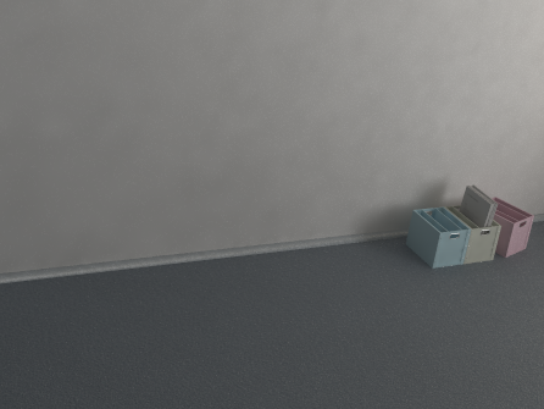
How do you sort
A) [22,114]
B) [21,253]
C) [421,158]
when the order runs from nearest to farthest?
[22,114] → [21,253] → [421,158]

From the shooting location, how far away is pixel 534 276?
5.23 meters

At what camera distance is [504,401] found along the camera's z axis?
4.25 m

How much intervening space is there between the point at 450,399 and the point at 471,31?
182cm

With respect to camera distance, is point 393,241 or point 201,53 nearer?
point 201,53

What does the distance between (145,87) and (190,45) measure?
250mm

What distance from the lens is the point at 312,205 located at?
5.13 m

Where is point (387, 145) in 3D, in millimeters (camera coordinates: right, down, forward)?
(553, -281, 5158)

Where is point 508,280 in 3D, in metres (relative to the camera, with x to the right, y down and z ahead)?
(1.14, 0.37, 5.16)

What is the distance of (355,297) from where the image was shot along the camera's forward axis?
4831 millimetres

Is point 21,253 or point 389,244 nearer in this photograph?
point 21,253

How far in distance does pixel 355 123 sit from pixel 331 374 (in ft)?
4.23

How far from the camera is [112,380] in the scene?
4.06 meters

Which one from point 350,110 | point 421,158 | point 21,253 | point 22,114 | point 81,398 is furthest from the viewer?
point 421,158

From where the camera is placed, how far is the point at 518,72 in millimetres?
5311

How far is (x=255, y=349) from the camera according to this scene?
436 centimetres

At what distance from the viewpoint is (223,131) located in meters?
4.73

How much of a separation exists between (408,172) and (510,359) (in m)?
1.17

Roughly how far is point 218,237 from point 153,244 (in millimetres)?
314

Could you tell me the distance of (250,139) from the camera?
4807 mm

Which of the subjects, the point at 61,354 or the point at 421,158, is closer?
the point at 61,354

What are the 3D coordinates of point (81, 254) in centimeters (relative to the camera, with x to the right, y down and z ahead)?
(-81, 21, 470)

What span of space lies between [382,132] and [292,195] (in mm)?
528
